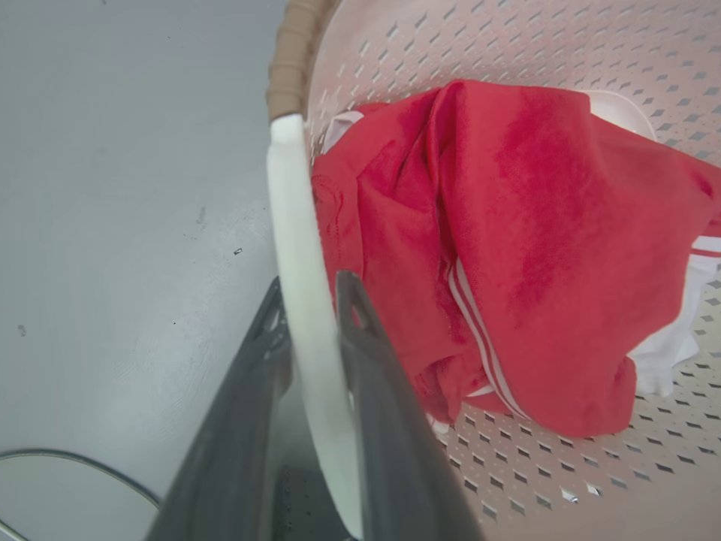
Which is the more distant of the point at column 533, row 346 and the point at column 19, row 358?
The point at column 19, row 358
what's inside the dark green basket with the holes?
the basket is actually pale pink, not dark green, and it has clothes in it.
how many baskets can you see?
there's just one basket.
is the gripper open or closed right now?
closed, pinching the rim
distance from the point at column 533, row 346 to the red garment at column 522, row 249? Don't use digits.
Fifty-five millimetres
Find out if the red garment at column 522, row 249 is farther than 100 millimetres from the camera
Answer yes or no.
Yes
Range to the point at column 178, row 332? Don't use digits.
Three hundred eighty-six millimetres
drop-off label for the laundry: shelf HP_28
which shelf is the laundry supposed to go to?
shelf HP_28
